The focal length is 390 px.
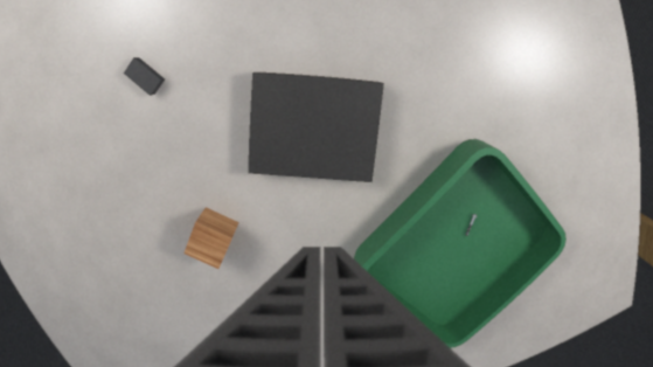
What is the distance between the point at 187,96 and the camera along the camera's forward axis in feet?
1.172

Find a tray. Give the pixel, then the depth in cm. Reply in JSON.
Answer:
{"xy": [456, 262], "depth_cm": 42.1}

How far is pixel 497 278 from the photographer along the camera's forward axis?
0.431 metres

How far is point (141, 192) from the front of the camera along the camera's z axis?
386 millimetres

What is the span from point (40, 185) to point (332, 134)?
353mm

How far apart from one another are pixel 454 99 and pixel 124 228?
0.383 meters

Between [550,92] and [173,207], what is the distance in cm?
42.6

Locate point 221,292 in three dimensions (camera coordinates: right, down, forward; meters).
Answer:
(-0.122, 0.126, 0.427)

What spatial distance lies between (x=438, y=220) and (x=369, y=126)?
0.133 meters

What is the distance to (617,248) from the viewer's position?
1.415 ft

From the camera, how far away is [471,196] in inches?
15.59

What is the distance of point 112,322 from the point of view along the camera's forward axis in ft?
1.445

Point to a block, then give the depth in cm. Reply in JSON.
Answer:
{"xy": [210, 237], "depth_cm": 36.2}

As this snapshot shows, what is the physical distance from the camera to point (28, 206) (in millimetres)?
386

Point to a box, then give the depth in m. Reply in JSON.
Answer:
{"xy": [313, 126], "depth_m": 0.348}

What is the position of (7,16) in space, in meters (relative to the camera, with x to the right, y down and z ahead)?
(-0.369, -0.196, 0.314)

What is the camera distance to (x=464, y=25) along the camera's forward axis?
13.50 inches
